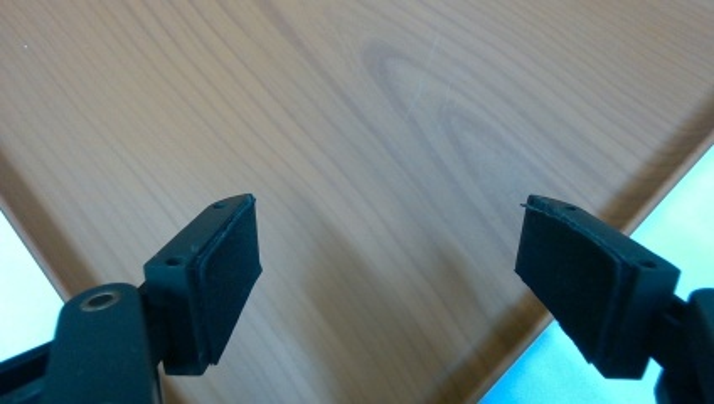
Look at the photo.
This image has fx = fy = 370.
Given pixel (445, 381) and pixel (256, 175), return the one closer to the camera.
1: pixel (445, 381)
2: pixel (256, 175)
1
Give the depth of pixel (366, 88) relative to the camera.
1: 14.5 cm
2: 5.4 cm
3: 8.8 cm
1
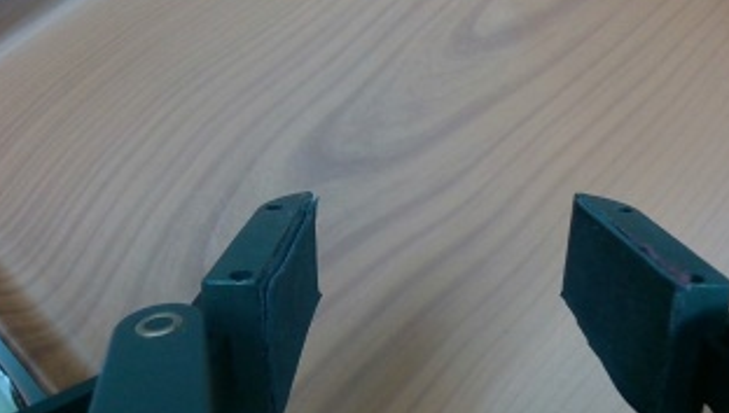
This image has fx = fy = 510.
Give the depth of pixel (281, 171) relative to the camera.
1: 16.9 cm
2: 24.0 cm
1
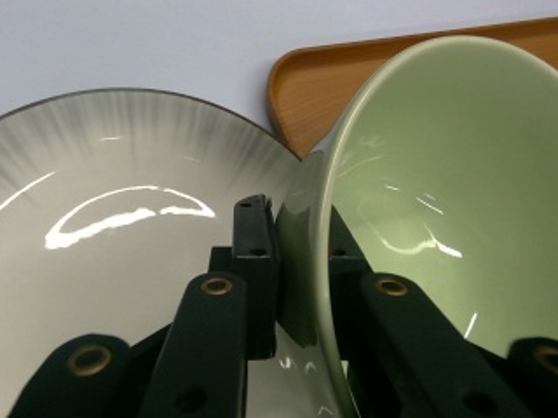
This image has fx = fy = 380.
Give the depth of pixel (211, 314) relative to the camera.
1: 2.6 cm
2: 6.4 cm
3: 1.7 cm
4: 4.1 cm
2
